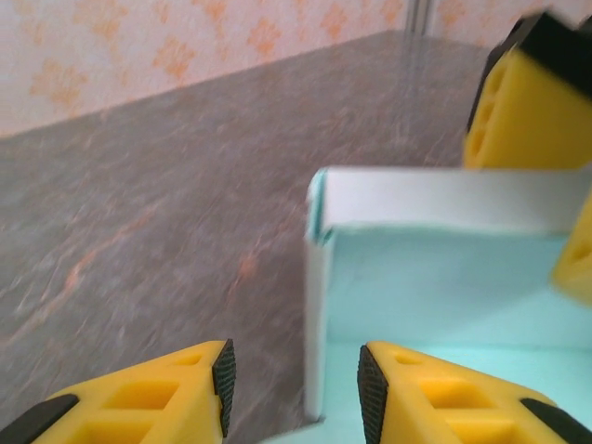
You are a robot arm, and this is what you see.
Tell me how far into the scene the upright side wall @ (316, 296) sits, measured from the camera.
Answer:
11.7 cm
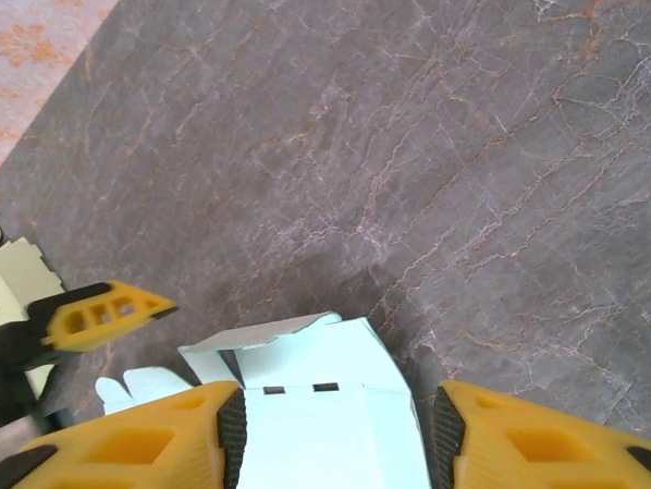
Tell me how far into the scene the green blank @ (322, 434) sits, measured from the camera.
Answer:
27.0 cm
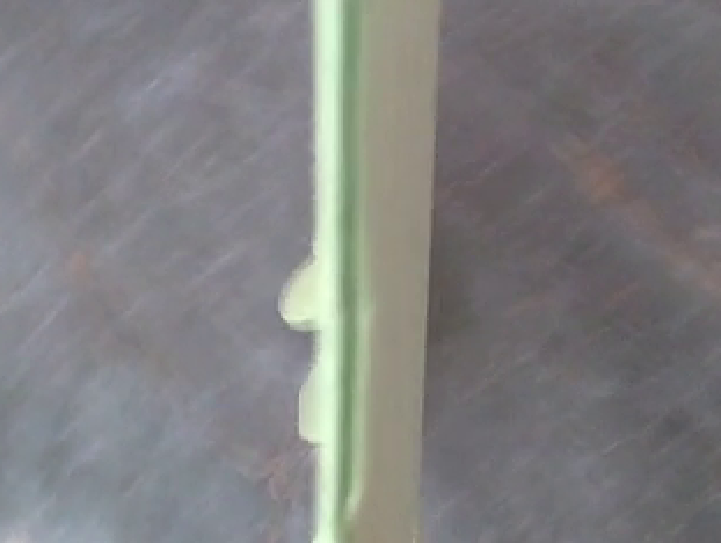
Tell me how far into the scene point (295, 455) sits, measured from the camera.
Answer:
31.5 cm
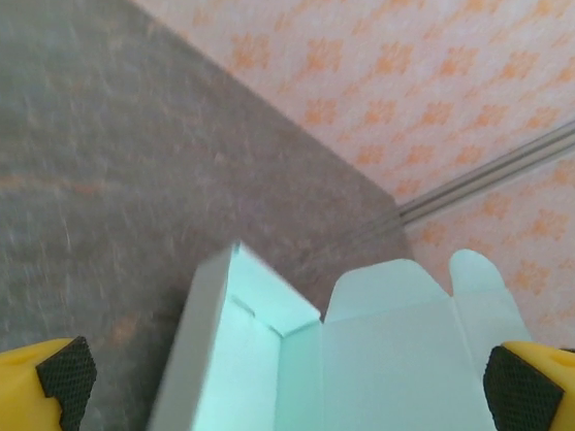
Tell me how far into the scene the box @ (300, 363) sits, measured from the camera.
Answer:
30.8 cm
